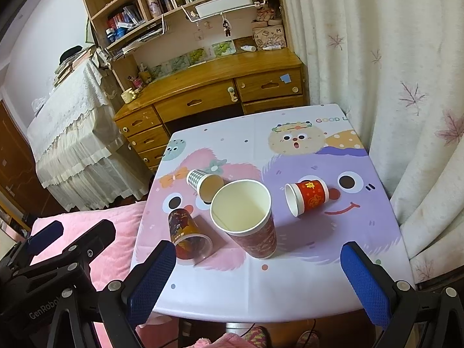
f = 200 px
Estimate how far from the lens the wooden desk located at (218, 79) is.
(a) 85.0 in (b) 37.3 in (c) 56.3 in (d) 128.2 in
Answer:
b
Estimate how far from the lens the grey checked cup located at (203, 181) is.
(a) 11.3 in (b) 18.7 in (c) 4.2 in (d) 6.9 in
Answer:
b
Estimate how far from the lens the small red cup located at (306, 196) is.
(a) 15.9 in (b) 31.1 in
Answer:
a
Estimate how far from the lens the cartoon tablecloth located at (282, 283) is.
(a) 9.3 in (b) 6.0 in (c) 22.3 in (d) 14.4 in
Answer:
d
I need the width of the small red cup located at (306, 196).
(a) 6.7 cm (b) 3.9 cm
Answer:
a
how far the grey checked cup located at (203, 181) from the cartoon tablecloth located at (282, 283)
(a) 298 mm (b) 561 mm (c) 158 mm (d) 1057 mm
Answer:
a
